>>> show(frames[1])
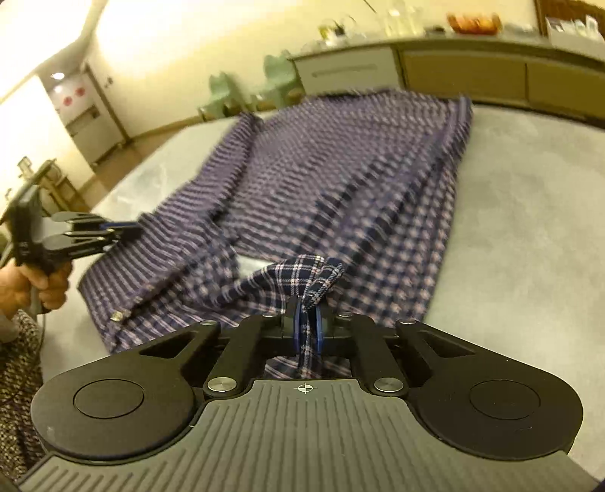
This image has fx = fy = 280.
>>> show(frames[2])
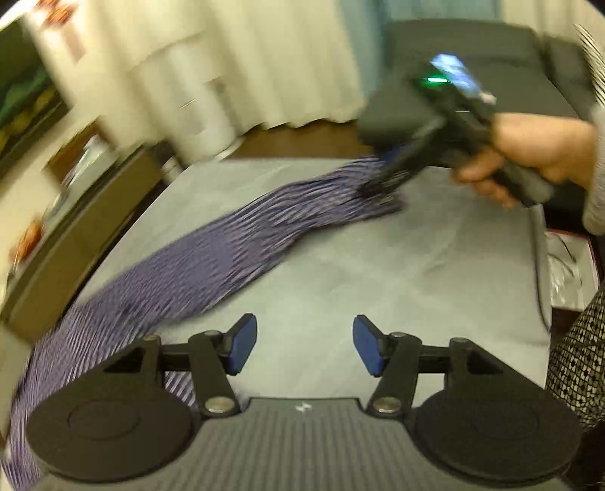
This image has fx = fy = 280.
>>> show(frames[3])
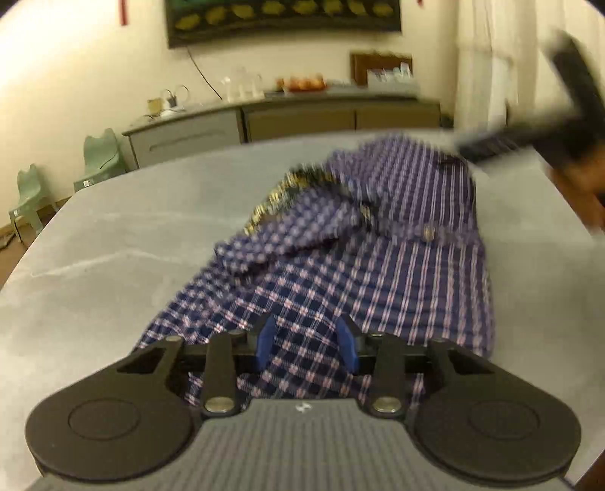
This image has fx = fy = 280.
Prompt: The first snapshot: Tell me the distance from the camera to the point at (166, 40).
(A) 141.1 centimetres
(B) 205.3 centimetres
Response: (B)

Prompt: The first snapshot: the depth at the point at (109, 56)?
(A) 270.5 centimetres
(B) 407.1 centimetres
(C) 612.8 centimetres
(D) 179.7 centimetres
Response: (A)

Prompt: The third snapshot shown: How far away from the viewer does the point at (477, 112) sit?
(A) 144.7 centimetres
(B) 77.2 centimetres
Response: (A)

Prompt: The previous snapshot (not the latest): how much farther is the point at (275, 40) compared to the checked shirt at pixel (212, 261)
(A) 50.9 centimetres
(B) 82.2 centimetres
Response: (B)

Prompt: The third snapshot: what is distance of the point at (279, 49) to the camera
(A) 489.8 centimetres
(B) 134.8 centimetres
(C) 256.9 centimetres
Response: (B)

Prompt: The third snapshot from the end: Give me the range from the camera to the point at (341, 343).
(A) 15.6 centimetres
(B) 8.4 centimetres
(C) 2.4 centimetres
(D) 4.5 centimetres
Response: (B)

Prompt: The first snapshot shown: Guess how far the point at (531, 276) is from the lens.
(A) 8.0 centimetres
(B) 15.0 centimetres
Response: (B)

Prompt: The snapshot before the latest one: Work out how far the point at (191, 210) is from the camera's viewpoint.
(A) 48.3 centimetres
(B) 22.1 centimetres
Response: (A)

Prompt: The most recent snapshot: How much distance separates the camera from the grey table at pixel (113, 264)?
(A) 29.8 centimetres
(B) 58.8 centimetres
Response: (A)

